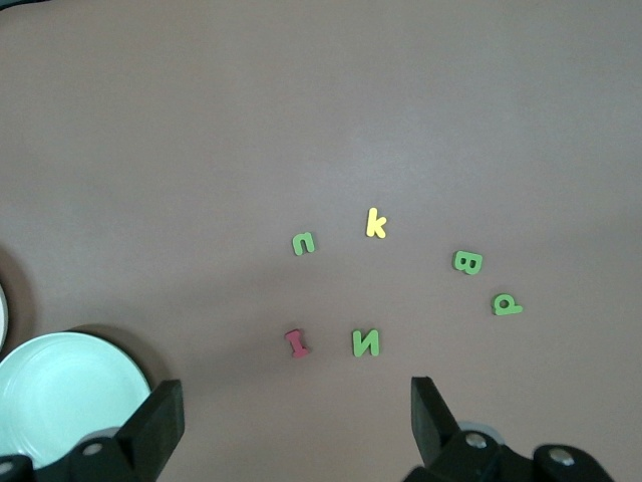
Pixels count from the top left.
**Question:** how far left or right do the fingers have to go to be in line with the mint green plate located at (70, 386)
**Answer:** 29.4 centimetres left

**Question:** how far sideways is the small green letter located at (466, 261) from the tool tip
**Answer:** 18.3 centimetres right

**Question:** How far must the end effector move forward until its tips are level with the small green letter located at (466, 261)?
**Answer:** around 29.2 centimetres

